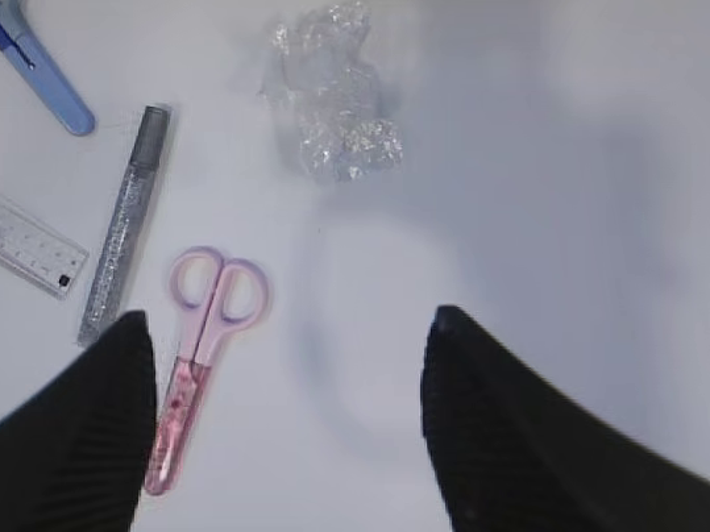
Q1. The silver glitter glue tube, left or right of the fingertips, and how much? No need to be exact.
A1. 73 millimetres to the left

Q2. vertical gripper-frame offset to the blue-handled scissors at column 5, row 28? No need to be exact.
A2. 5 millimetres up

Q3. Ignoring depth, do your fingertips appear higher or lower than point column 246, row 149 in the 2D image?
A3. lower

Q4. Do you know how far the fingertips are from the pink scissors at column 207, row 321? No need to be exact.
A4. 213 millimetres

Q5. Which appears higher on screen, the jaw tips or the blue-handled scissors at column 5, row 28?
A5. the blue-handled scissors at column 5, row 28

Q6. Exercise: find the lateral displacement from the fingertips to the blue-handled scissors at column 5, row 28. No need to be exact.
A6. 152 millimetres to the left

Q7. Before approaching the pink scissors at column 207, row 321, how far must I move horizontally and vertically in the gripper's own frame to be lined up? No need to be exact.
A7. 36 millimetres to the left, 122 millimetres down

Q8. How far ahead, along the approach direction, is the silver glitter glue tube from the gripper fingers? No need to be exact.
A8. 210 millimetres

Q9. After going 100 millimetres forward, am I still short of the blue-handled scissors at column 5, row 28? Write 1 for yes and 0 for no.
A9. 1

